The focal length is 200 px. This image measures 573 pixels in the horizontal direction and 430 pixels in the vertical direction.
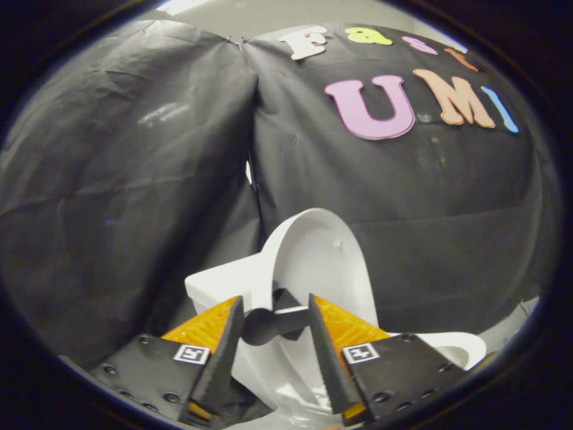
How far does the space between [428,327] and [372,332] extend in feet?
2.70

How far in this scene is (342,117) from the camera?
0.61 meters

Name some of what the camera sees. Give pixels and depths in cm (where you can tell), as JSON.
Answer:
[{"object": "lid", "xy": [321, 256]}, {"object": "white bowl", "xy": [282, 382]}, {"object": "booth wall", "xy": [133, 180], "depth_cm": 34.3}, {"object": "tank", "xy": [228, 285]}]

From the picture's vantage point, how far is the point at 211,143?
51.2 cm

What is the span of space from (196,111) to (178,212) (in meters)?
0.36

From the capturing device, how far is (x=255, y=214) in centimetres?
66.7

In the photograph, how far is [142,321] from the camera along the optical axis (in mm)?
295

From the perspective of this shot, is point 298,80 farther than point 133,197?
Yes

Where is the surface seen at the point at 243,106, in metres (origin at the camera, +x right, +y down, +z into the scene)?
(-0.155, -0.464, 0.605)

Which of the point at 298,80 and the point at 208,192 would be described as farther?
the point at 298,80

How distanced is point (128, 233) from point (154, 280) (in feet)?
0.46

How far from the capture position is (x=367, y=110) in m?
0.56

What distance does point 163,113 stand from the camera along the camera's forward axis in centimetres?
39.4

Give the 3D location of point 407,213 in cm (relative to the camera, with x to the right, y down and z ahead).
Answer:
(39.5, -1.0, 54.9)

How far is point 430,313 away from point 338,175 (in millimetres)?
710

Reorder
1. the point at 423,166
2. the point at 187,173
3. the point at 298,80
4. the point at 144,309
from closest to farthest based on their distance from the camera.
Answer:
the point at 144,309 → the point at 187,173 → the point at 423,166 → the point at 298,80

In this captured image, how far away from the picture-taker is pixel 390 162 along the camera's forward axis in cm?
55.8

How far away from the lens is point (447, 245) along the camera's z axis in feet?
1.61
